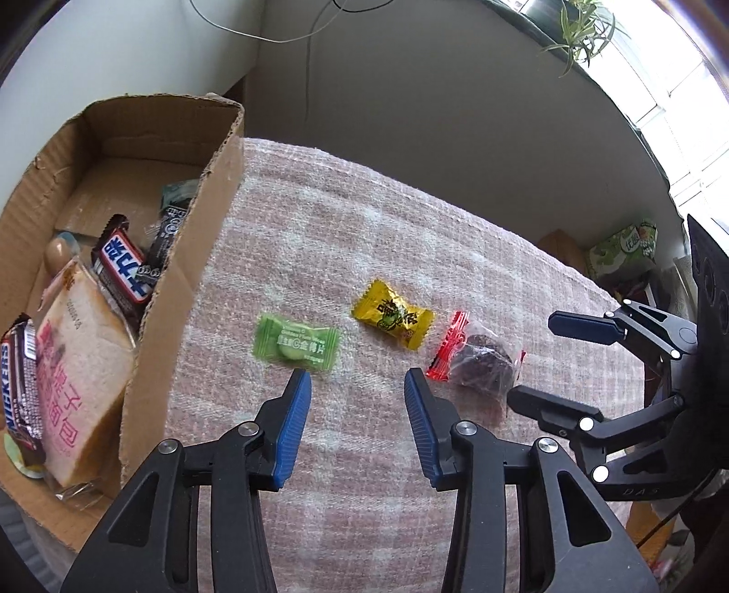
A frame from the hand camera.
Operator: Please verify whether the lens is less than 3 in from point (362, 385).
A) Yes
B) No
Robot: B) No
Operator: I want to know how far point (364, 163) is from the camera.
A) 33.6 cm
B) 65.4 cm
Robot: B) 65.4 cm
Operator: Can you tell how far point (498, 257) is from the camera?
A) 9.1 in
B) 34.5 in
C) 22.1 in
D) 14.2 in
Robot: A) 9.1 in
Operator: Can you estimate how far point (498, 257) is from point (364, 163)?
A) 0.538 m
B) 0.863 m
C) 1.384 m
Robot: A) 0.538 m
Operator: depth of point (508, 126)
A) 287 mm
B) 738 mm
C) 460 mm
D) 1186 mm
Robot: C) 460 mm
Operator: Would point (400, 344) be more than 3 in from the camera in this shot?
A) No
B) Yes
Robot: B) Yes
